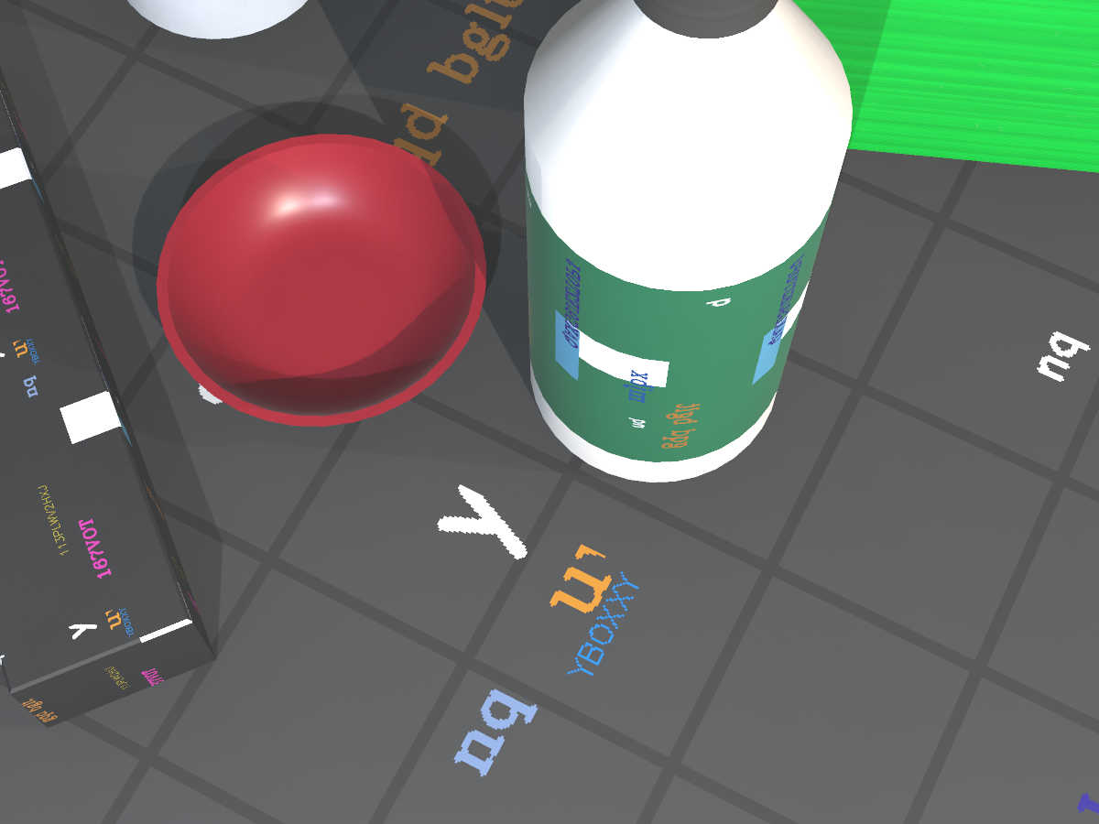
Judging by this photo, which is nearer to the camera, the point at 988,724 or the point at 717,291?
the point at 717,291

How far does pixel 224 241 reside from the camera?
502mm

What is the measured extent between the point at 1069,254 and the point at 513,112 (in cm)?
16.7

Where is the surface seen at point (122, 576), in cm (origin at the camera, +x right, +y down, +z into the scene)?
(-10.5, 4.0, 43.6)

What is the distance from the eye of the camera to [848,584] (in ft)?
1.552

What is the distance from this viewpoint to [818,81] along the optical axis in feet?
1.182

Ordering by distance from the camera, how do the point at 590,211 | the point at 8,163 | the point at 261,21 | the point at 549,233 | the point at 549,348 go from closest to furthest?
1. the point at 590,211
2. the point at 549,233
3. the point at 549,348
4. the point at 8,163
5. the point at 261,21

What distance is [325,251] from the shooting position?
508 millimetres

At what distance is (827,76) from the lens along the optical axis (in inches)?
14.38

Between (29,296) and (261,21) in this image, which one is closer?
(29,296)

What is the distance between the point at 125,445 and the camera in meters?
0.450

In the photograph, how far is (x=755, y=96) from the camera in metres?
0.346

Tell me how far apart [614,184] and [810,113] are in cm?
4.2

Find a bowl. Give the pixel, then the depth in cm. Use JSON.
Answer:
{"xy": [321, 280], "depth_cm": 50.5}

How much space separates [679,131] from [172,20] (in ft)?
0.797

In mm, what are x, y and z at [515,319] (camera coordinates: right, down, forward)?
(-10, -26, 504)

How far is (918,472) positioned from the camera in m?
0.486
